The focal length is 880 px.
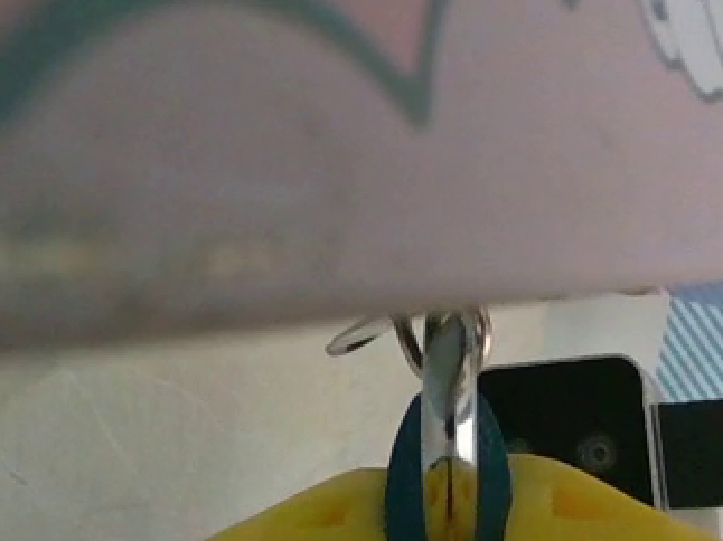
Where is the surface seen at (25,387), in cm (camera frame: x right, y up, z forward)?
(-6.1, -2.1, 17.0)

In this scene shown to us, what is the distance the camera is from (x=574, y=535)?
7.6cm

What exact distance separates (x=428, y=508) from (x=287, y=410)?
0.193 meters

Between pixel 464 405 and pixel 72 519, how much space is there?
0.449ft

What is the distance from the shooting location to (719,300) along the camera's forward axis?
614 mm

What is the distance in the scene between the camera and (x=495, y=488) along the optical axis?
0.274 ft

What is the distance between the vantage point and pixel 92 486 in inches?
7.68

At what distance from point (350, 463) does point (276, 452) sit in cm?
6.2

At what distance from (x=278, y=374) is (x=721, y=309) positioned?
45.1 cm

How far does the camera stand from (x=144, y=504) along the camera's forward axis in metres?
0.214

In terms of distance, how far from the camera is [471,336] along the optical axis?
0.262 ft

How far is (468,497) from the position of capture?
7.7cm

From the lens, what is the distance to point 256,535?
78 mm

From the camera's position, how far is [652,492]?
0.603 ft

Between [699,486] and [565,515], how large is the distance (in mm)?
121

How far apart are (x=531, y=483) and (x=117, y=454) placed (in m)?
0.135

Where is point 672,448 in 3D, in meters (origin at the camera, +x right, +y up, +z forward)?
(0.067, -0.038, 0.189)

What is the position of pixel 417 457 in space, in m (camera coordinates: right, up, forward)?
(0.005, -0.017, 0.082)
